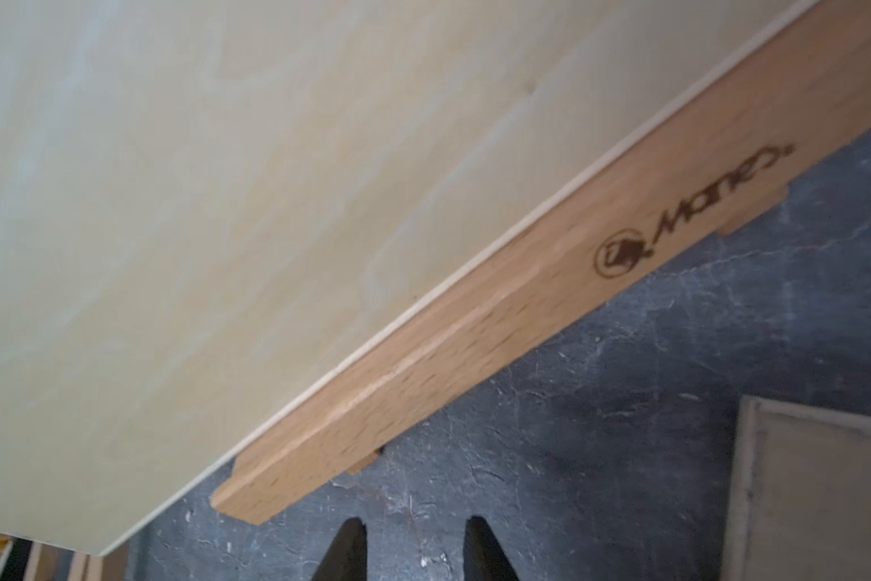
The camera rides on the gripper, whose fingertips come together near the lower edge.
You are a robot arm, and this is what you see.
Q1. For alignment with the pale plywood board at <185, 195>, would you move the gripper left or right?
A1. Left

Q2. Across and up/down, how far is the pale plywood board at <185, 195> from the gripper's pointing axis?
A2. Left by 4.8 cm / up by 7.6 cm

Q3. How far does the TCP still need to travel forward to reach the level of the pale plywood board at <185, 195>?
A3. 1.9 cm

